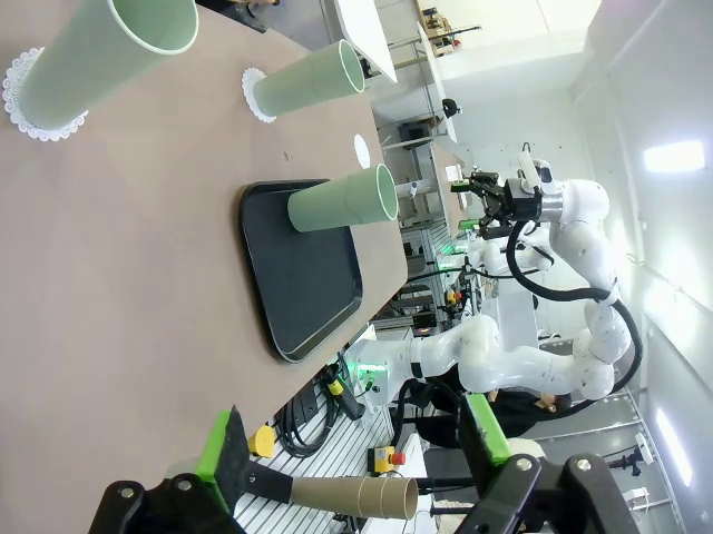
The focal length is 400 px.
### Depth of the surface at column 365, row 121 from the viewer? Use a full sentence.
Seen from the camera, the surface at column 365, row 121 lies at a depth of 106 centimetres.

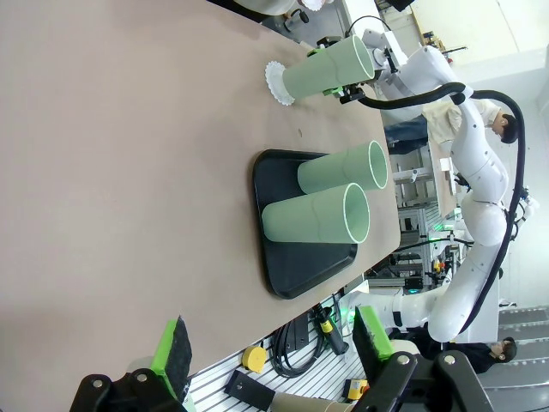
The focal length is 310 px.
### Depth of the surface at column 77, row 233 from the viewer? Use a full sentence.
Seen from the camera, the surface at column 77, row 233 lies at a depth of 29 centimetres.

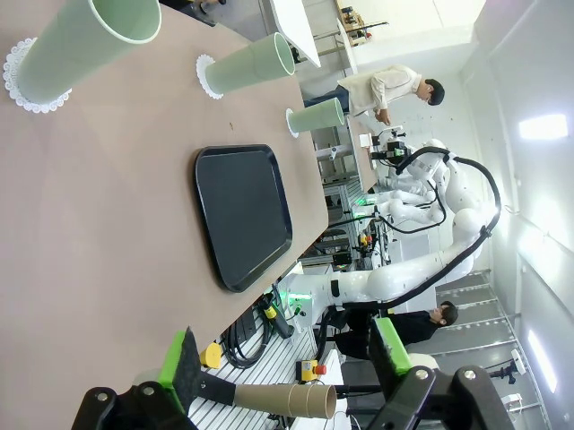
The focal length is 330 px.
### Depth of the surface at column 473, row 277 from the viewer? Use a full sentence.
Seen from the camera, the surface at column 473, row 277 lies at a depth of 513 centimetres.

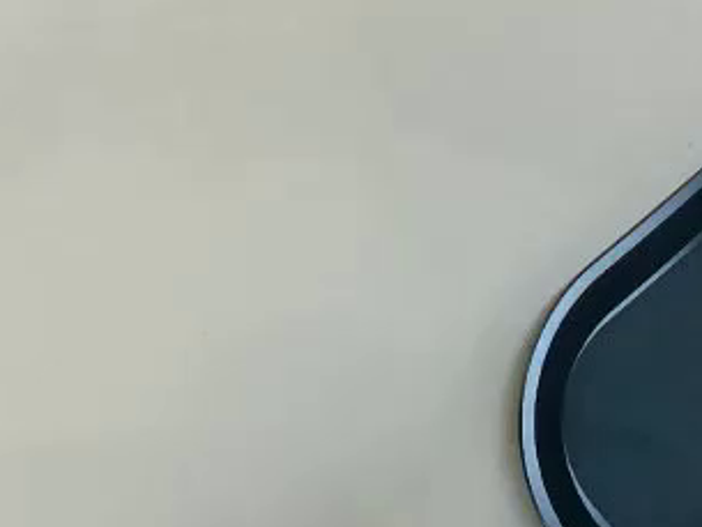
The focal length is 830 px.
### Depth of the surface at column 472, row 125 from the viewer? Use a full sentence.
Seen from the camera, the surface at column 472, row 125 lies at a depth of 26 centimetres.

